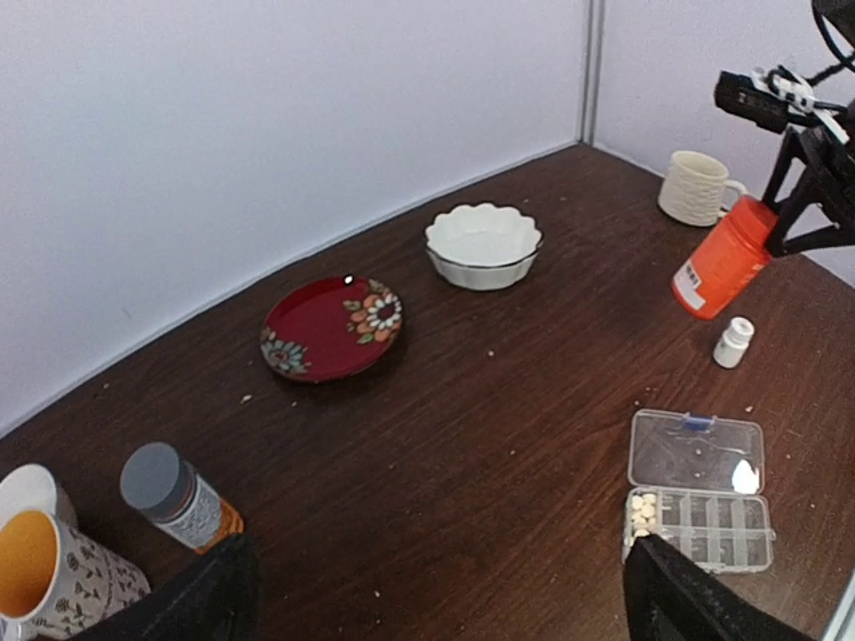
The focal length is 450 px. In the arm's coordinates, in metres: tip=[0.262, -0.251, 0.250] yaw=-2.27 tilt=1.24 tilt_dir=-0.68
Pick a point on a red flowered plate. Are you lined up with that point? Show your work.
Red flowered plate: at (334, 326)
Going straight down, the gripper lands: below the picture
Offset right in the picture ≈ -0.133 m
Offset up in the picture ≈ 0.322 m
Picture right, in the arm's axes = (cos(yaw), sin(yaw)) = (cos(-2.27), sin(-2.27)) = (-0.644, -0.765)
Picture up, in the arm's axes = (-sin(yaw), cos(yaw)) = (0.765, -0.644)
Move = offset right · picture right + offset up · picture up = -0.133 · (-0.644, -0.765) + 0.322 · (0.765, -0.644) = (0.332, -0.106) m
Target = tip + move = (0.262, -0.251) + (0.332, -0.106) = (0.594, -0.357) m
Distance to move = √(0.332² + (-0.106)²) = 0.349 m
Lined up (within 0.02 m)? 0.349 ≥ 0.02, so no
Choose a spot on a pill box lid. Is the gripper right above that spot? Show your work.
Pill box lid: at (677, 450)
Going straight down, the gripper lands: below the picture
Offset right in the picture ≈ 0.188 m
Offset up in the picture ≈ 0.151 m
Picture right, in the arm's axes = (cos(yaw), sin(yaw)) = (cos(-2.27), sin(-2.27)) = (-0.644, -0.765)
Picture up, in the arm's axes = (-sin(yaw), cos(yaw)) = (0.765, -0.644)
Move = offset right · picture right + offset up · picture up = 0.188 · (-0.644, -0.765) + 0.151 · (0.765, -0.644) = (-0.006, -0.241) m
Target = tip + move = (0.262, -0.251) + (-0.006, -0.241) = (0.256, -0.492) m
Distance to move = √((-0.006)² + (-0.241)²) = 0.241 m
Lined up (within 0.02 m)? 0.241 ≥ 0.02, so no
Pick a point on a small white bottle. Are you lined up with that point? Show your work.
Small white bottle: at (731, 346)
Going straight down, the gripper lands: below the picture
Offset right in the picture ≈ 0.280 m
Offset up in the picture ≈ 0.247 m
Picture right, in the arm's axes = (cos(yaw), sin(yaw)) = (cos(-2.27), sin(-2.27)) = (-0.644, -0.765)
Picture up, in the arm's axes = (-sin(yaw), cos(yaw)) = (0.765, -0.644)
Move = offset right · picture right + offset up · picture up = 0.280 · (-0.644, -0.765) + 0.247 · (0.765, -0.644) = (0.009, -0.373) m
Target = tip + move = (0.262, -0.251) + (0.009, -0.373) = (0.271, -0.624) m
Distance to move = √(0.009² + (-0.373)²) = 0.373 m
Lined up (within 0.02 m)? 0.373 ≥ 0.02, so no
